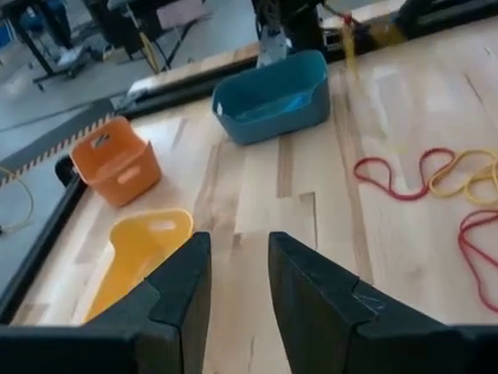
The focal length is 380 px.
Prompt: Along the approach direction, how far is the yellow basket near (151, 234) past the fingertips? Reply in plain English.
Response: It's 269 mm.

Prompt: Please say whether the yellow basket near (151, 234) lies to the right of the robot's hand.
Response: No.

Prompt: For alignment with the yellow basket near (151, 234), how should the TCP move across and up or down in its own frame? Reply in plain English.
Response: You'd move 70 mm left and 138 mm down.

